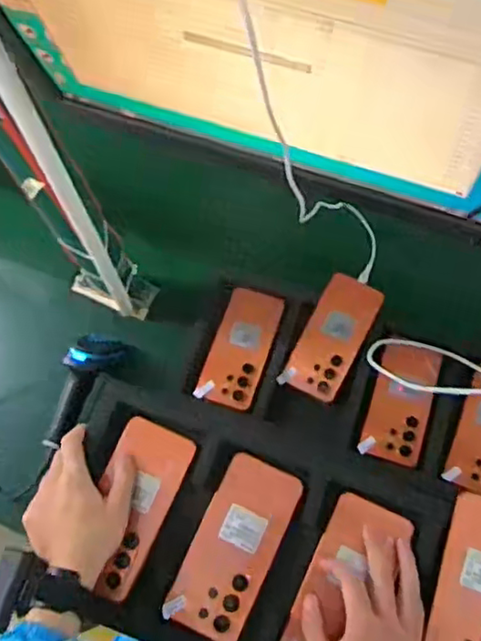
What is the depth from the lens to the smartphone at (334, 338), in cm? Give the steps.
Edges: (360, 282), (305, 392)
True size across the line of sight ≈ 17.1 cm
Apparent size = sqrt((360 - 305)^2 + (392 - 282)^2) = 123 px
Focal length ≈ 620 px
Distance = focal length * true size / apparent size = 620 * 17.1 / 123 = 86.2 cm
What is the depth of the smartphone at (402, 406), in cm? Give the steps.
Edges: (414, 348), (386, 460)
True size across the line of sight ≈ 15.6 cm
Apparent size = sqrt((414 - 386)^2 + (460 - 348)^2) = 115 px
Distance = focal length * true size / apparent size = 620 * 15.6 / 115 = 84.1 cm
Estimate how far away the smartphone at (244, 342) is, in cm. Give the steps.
Edges: (261, 292), (221, 405)
True size across the line of sight ≈ 17.0 cm
Apparent size = sqrt((261 - 221)^2 + (405 - 292)^2) = 120 px
Distance = focal length * true size / apparent size = 620 * 17.0 / 120 = 87.8 cm
